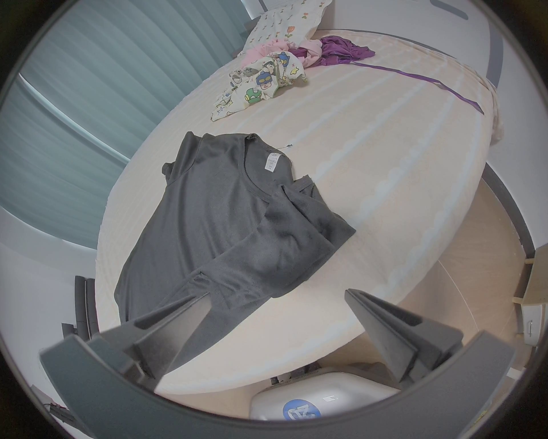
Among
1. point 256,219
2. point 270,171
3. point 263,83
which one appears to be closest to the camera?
point 256,219

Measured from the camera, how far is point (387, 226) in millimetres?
137

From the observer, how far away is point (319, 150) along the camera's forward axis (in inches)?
7.93

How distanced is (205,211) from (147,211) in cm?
27.6

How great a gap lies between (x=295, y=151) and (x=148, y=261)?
38.2 cm

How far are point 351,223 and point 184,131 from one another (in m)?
0.62

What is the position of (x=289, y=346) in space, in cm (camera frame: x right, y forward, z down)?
(1.8, 13.3, 14.1)

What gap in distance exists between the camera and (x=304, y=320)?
0.14 meters

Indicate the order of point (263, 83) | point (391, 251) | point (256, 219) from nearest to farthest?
point (391, 251) → point (256, 219) → point (263, 83)

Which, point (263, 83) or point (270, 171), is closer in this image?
point (270, 171)

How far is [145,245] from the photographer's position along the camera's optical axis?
0.29 metres

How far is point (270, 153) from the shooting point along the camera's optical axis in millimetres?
230

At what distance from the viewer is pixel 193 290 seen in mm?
200

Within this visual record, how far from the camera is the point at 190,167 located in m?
0.31

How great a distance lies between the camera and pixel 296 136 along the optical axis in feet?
0.75

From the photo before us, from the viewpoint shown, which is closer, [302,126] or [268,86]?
[302,126]

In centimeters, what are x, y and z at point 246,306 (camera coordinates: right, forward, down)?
(-3.2, 15.8, 10.3)

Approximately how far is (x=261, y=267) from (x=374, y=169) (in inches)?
7.29

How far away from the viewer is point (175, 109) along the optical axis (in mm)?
733

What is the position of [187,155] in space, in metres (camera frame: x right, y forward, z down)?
(-0.218, 0.324, -0.161)

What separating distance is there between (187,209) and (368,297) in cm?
30.1

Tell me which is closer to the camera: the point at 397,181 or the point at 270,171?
the point at 397,181

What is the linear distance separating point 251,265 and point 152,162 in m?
0.66
